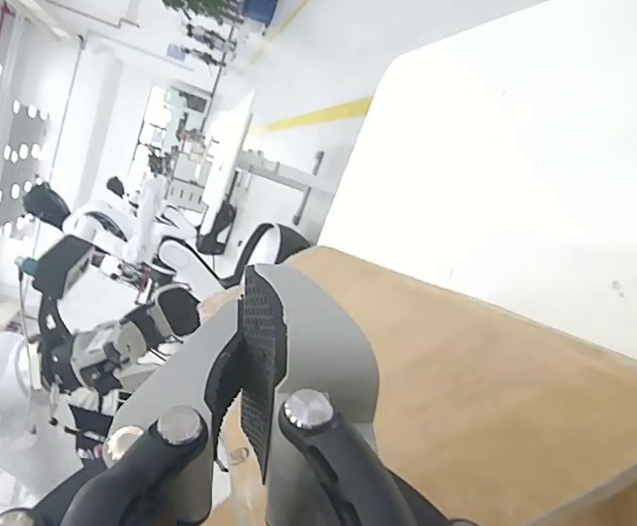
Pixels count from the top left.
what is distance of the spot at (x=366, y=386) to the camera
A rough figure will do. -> Approximately 0.09 m.
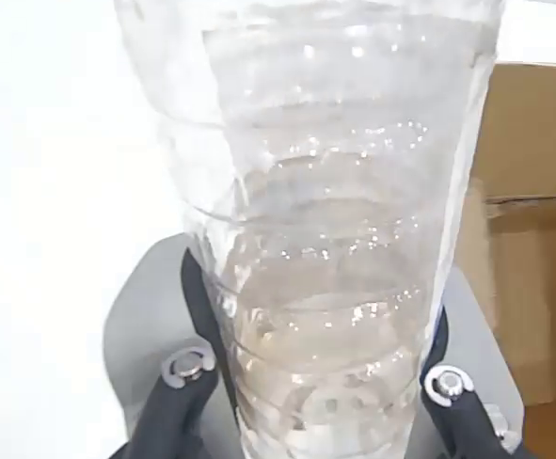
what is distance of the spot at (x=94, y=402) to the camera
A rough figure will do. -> Approximately 0.44 m.
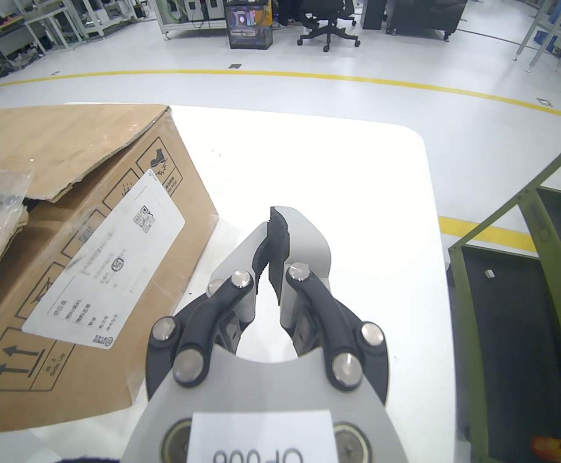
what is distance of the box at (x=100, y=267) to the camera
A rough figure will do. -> Approximately 0.14 m.
